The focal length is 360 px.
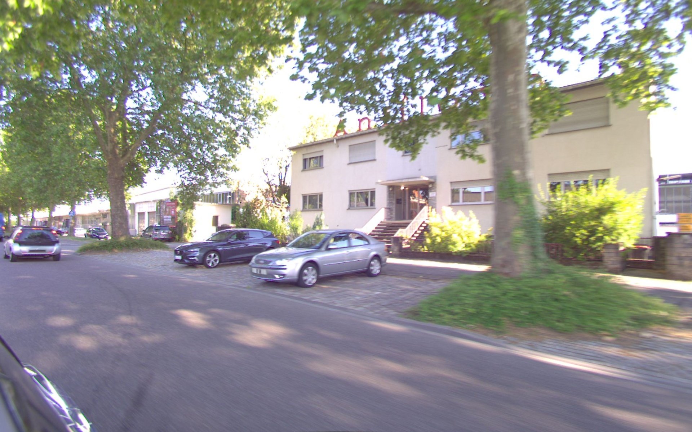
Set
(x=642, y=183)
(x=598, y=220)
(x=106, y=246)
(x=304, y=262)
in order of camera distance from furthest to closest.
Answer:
(x=106, y=246) > (x=642, y=183) > (x=598, y=220) > (x=304, y=262)

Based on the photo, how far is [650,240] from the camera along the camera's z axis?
48.7 feet

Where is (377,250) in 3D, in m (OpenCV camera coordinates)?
(1.12, 1.08, 11.03)

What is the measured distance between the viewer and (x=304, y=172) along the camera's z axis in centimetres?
2906

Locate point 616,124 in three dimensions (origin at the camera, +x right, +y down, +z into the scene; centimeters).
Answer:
(1199, -380, 1561)

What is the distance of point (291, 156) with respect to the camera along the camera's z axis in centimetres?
3332

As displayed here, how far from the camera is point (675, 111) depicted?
10091mm

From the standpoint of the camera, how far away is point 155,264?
1366 cm

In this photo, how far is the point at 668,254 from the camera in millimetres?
12960

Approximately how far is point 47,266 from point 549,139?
21514 millimetres

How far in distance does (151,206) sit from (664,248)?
222 ft

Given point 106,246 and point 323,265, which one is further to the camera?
point 106,246

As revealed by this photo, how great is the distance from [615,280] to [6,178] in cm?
6269

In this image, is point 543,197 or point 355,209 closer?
point 543,197

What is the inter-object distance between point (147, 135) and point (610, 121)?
24.7 meters

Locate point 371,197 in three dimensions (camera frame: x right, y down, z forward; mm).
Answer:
(2558, -1371, 29869)

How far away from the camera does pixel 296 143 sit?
3075 centimetres

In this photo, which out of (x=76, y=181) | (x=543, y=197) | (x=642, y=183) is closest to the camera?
(x=642, y=183)

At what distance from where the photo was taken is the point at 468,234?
48.3ft

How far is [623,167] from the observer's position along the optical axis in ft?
50.6

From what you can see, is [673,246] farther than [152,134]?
No

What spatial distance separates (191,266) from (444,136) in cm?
1535

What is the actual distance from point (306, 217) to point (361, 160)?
6.71 m
